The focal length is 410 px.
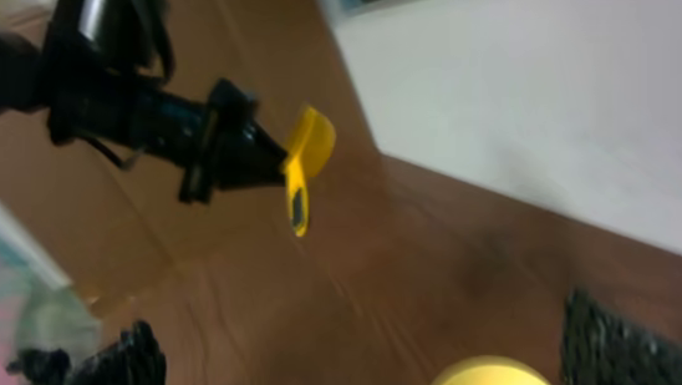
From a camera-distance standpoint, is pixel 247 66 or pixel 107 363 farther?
pixel 247 66

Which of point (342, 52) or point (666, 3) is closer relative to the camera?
point (666, 3)

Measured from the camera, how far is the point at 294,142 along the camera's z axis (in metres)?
0.358

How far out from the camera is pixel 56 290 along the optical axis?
895 millimetres

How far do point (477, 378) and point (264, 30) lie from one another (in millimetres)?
818

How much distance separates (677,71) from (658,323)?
262 millimetres

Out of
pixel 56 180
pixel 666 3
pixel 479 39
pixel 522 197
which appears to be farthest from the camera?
pixel 56 180

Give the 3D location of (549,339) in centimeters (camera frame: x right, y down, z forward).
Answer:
(24.0, 16.9, 45.7)

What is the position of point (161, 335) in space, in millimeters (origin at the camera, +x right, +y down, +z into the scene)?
(-339, 270, 759)

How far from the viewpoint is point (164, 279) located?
0.946m

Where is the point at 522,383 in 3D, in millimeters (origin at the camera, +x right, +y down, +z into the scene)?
(163, 171, 356)

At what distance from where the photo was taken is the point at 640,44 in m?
0.412

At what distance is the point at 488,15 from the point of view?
564 millimetres

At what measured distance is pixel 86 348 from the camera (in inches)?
32.86

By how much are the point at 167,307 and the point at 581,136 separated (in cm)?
80.8

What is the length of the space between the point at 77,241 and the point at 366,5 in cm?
80.2

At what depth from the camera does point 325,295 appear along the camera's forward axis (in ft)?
2.220

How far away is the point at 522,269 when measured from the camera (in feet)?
1.840

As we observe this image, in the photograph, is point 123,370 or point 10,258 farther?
point 10,258

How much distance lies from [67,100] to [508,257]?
0.562m

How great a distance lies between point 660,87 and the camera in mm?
414

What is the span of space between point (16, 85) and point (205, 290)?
618 millimetres

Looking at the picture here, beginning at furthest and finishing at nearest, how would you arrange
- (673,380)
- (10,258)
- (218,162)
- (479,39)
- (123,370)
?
(10,258) > (479,39) > (218,162) > (123,370) > (673,380)
